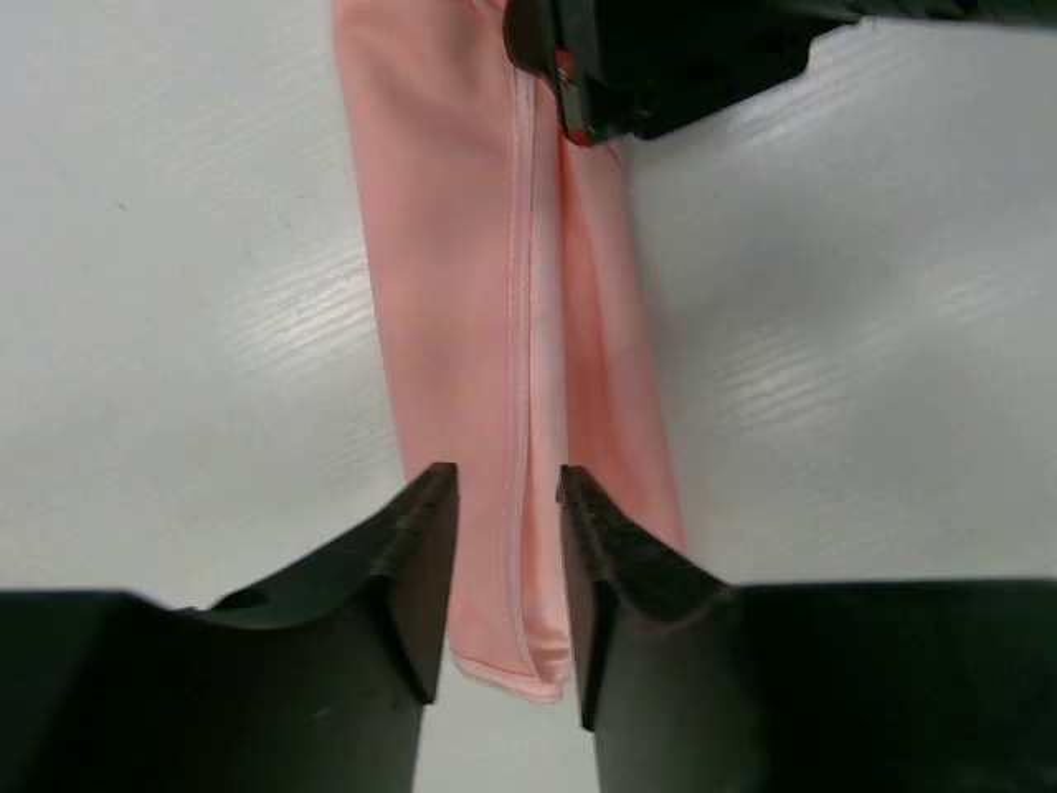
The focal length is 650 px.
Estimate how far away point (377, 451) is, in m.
0.253
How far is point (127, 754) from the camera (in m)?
0.044
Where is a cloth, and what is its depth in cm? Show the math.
Location: (512, 321)
Edge pixels: (383, 361), (643, 315)
Size in pixels = sqrt((643 - 383)^2 + (361 - 315)^2) = 264 px
Actual size ≈ 9.7 cm
Depth = focal length * actual size / size in pixels = 650 * 9.7 / 264 = 23.9 cm
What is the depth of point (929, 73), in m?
0.212
